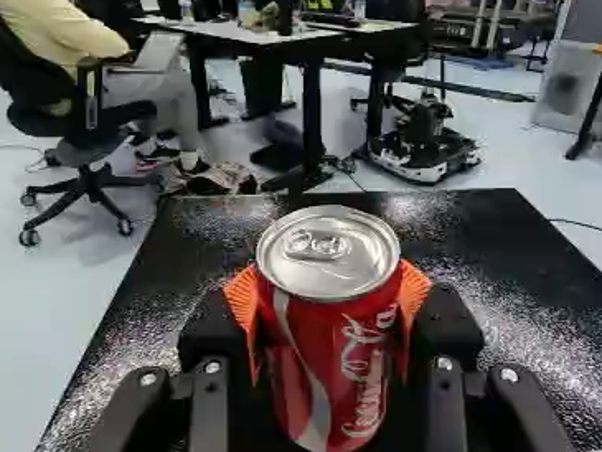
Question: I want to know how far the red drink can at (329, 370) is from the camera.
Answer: 0.15 meters

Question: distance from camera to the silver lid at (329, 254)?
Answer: 0.15 meters

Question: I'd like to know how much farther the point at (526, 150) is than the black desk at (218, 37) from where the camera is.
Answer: 0.92 meters

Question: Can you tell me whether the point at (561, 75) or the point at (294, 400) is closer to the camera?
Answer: The point at (294, 400)

